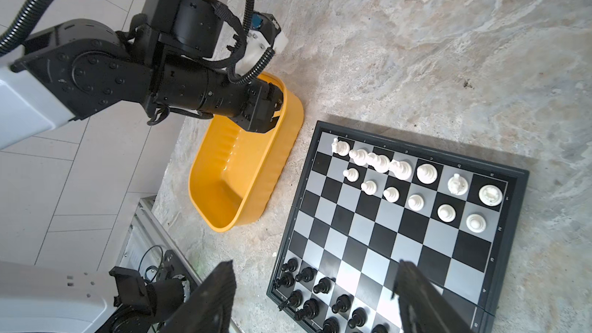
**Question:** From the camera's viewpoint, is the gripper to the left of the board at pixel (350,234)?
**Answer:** yes

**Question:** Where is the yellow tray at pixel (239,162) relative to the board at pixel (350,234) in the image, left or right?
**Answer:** left

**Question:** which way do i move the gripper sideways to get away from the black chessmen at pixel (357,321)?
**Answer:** left

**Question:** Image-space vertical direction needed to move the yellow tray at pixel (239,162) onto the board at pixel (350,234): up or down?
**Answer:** down

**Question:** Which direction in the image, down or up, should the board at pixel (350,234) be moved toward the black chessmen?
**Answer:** down

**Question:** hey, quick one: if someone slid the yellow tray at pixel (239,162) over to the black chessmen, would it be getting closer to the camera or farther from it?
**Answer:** closer

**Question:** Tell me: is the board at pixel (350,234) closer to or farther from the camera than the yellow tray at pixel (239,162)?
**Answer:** closer

